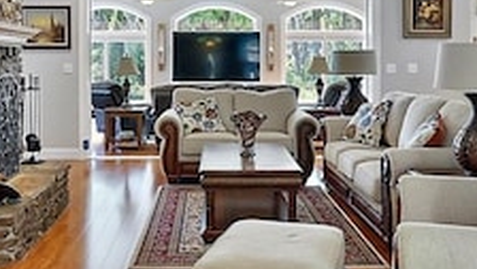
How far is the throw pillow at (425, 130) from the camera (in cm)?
462.1
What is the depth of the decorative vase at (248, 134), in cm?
484.8
